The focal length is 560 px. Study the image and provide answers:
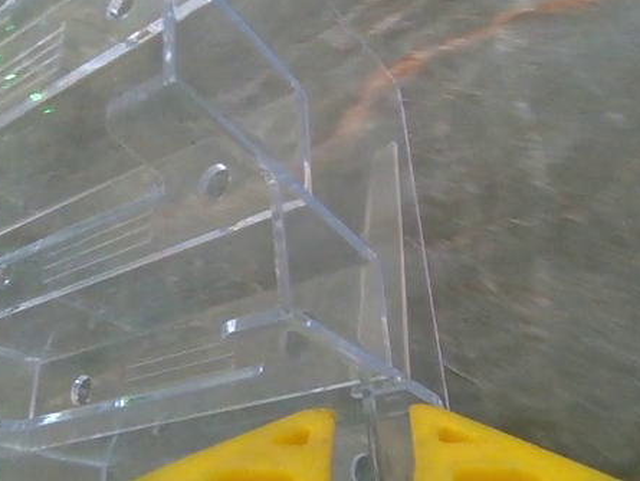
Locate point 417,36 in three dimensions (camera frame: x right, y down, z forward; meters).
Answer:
(0.026, -0.054, 0.147)

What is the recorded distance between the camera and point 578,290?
0.105m

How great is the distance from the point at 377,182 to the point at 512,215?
3.6 centimetres

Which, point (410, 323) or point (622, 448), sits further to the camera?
point (410, 323)

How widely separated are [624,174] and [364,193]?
2.35 inches

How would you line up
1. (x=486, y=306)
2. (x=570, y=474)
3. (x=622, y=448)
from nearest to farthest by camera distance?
(x=570, y=474) → (x=622, y=448) → (x=486, y=306)

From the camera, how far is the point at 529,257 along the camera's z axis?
0.369 ft

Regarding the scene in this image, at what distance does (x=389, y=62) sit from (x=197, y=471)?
0.114 metres

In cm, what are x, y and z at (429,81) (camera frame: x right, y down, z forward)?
(2.8, -4.1, 14.0)

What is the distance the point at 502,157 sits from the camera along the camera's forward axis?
0.122 metres

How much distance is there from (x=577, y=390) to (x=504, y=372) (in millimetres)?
14

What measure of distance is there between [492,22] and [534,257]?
0.062m

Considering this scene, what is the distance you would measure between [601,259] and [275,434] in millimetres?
69

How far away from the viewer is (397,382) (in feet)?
0.388

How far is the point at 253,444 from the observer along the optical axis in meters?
0.078

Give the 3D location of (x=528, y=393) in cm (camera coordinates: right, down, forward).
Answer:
(4.0, 2.9, 10.5)

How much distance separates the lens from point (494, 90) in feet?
0.423

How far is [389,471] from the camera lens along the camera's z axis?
112 mm

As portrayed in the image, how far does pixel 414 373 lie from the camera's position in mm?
119

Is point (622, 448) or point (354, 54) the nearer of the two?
point (622, 448)

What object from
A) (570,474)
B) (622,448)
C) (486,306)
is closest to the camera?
(570,474)

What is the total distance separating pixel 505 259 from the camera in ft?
0.378
